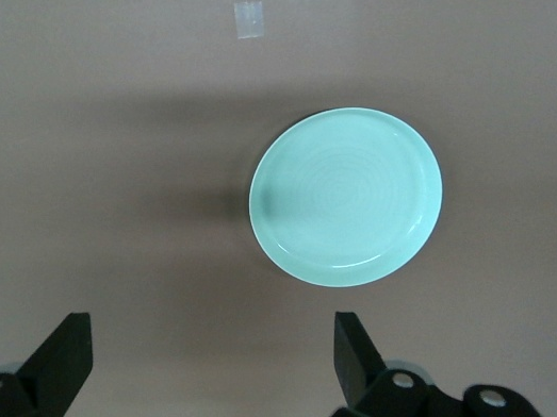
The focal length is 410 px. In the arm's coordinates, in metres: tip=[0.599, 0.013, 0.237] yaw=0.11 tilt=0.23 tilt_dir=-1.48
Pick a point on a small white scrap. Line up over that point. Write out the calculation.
Small white scrap: at (247, 12)
Going straight down, the gripper lands at: (229, 151)
Offset right in the picture ~ 0.020 m
Offset up in the picture ~ 0.124 m
Picture right, in the arm's axes = (cos(yaw), sin(yaw)) = (cos(0.11), sin(0.11)) = (0.994, 0.110)
Picture up, in the arm's axes = (-sin(yaw), cos(yaw)) = (-0.110, 0.994)
Move = offset right * picture right + offset up * picture up = 0.020 * (0.994, 0.110) + 0.124 * (-0.110, 0.994) = (0.006, 0.125) m
Target = tip + move = (0.599, 0.013) + (0.006, 0.125) = (0.605, 0.138) m
Distance to move = sqrt(0.006**2 + 0.125**2) = 0.125 m
Lined up before moving (within 0.02 m)? 0.125 >= 0.02, so no
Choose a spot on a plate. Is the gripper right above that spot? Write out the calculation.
Plate: at (346, 196)
Going straight down, the gripper lands at: (229, 151)
Offset right in the picture ~ 0.114 m
Offset up in the picture ~ -0.049 m
Picture right, in the arm's axes = (cos(yaw), sin(yaw)) = (cos(0.11), sin(0.11)) = (0.994, 0.110)
Picture up, in the arm's axes = (-sin(yaw), cos(yaw)) = (-0.110, 0.994)
Move = offset right * picture right + offset up * picture up = 0.114 * (0.994, 0.110) + (-0.049) * (-0.110, 0.994) = (0.119, -0.036) m
Target = tip + move = (0.599, 0.013) + (0.119, -0.036) = (0.718, -0.023) m
Distance to move = sqrt(0.119**2 + (-0.036)**2) = 0.124 m
Lined up (within 0.02 m)? 0.124 >= 0.02, so no
